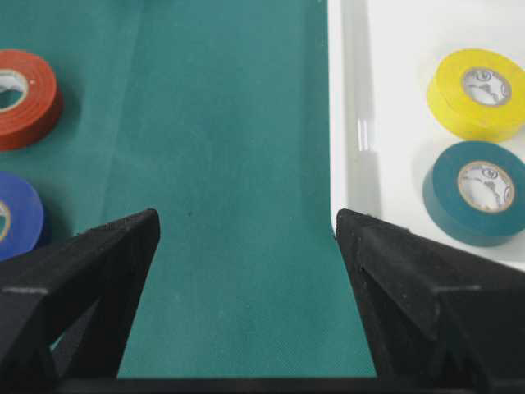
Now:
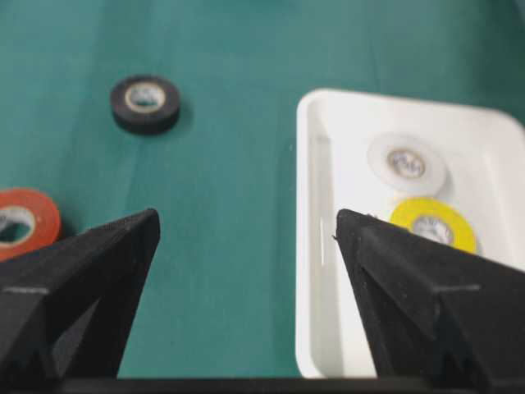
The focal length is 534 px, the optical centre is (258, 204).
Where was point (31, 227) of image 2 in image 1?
[24, 92]
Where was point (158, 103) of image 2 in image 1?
out of view
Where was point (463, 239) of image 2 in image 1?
[523, 94]
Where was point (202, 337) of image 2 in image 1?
[223, 208]
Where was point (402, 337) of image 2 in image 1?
on the gripper
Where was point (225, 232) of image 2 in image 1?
[246, 95]
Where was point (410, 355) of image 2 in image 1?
on the gripper
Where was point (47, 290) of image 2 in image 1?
on the gripper
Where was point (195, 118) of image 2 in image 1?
out of view
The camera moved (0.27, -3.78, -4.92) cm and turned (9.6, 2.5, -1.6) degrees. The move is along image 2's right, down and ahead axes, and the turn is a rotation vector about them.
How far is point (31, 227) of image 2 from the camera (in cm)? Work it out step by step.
Match in image 1: (24, 92)
Lens distortion: small
With the camera's turn undone = (24, 92) rotated by (-9.6, -2.5, 1.6) degrees = (3, 175)
Parallax in y = 175 - 227 = -52 px
Pixels from centre = 175 - 204 = -29 px
Depth = (focal length * move down - pixels from centre * move ahead) / parallax = (534 * (-3.78) - (-29) * (-4.92)) / (-52) = (-2018.52 - 142.68) / (-52) = -2161.2 / (-52) = 41.6 cm
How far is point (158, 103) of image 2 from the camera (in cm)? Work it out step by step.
Match in image 1: out of view, so can't triangulate
Depth by eye ~ 51.0 cm
